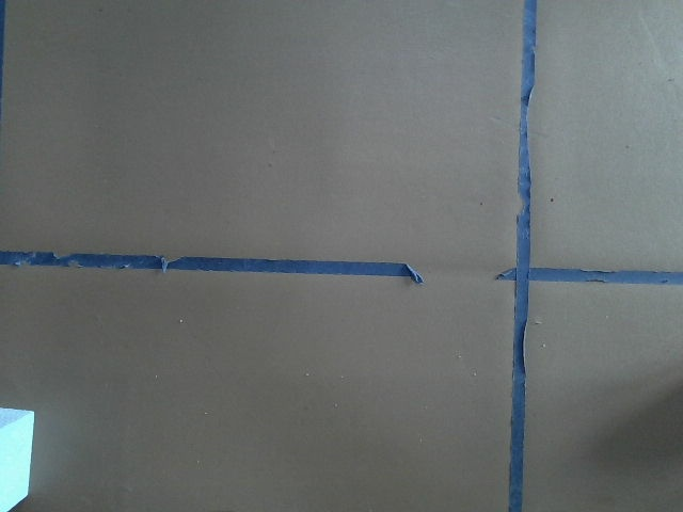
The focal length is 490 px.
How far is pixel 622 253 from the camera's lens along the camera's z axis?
1.239 feet

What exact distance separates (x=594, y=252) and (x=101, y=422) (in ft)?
1.27

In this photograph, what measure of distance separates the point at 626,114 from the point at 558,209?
92 millimetres

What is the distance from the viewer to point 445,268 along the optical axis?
37.1 cm

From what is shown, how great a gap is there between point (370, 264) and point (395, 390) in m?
0.10

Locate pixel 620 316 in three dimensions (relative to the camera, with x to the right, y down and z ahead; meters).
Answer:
(0.212, 0.047, 0.376)

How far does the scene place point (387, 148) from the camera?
37.1 cm

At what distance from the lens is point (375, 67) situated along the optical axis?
37.2cm

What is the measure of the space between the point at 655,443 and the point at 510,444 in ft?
0.37

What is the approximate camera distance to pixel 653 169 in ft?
1.25

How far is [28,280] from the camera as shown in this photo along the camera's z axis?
1.172ft

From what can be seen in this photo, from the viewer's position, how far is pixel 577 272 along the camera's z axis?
37.6cm

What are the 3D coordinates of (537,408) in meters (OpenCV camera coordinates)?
(0.146, 0.116, 0.371)

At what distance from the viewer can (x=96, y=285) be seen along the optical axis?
14.14 inches

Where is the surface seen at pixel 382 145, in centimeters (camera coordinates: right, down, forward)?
(3.0, -8.2, 37.1)

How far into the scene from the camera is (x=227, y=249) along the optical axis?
0.36 metres

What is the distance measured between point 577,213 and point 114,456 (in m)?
0.39

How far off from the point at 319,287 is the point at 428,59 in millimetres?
191
